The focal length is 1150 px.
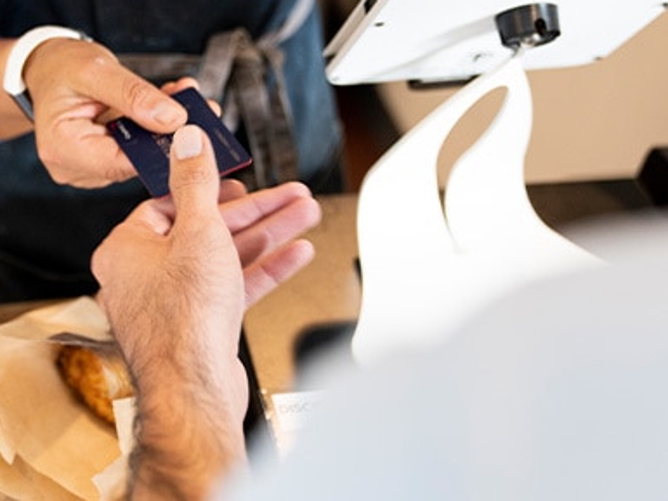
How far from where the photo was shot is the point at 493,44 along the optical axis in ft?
2.60

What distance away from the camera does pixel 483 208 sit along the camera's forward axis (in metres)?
0.79

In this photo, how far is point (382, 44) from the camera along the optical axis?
0.75 m

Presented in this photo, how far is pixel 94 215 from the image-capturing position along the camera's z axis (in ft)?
3.74

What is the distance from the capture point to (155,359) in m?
0.58

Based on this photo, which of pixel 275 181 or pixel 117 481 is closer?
pixel 117 481

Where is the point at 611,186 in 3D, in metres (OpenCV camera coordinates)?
(0.24, -0.06, 1.01)

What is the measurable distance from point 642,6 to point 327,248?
29 centimetres

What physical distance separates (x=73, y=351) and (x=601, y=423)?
55 cm

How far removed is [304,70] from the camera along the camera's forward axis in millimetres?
1189

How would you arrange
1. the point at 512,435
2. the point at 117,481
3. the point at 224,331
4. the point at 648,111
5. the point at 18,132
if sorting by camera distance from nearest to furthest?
the point at 512,435, the point at 224,331, the point at 117,481, the point at 18,132, the point at 648,111

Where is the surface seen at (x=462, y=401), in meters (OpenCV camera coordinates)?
(0.04, 0.04, 0.32)

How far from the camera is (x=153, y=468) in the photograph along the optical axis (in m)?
0.52

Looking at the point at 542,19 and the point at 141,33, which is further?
the point at 141,33

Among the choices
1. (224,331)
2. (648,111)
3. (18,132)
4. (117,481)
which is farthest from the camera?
(648,111)

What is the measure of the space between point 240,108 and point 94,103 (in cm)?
27

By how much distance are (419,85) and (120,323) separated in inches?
13.2

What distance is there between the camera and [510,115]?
78cm

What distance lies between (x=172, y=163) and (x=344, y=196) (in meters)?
0.27

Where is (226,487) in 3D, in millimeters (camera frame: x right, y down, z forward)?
(-46, 102, 487)

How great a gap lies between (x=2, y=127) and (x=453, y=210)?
0.41 metres

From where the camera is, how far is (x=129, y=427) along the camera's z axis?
75 centimetres
